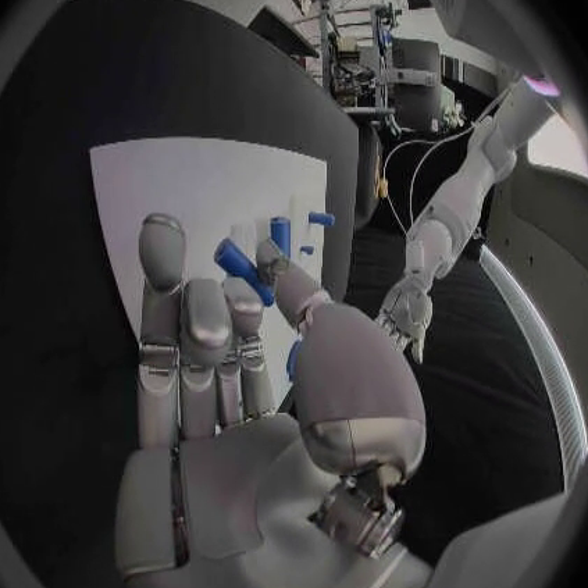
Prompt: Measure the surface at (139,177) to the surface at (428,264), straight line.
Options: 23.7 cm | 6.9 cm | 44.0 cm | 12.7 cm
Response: 44.0 cm

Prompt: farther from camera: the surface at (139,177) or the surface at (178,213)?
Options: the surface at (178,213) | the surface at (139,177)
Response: the surface at (178,213)

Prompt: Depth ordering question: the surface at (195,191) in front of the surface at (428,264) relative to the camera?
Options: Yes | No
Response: Yes

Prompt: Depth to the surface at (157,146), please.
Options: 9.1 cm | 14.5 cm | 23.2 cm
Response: 9.1 cm

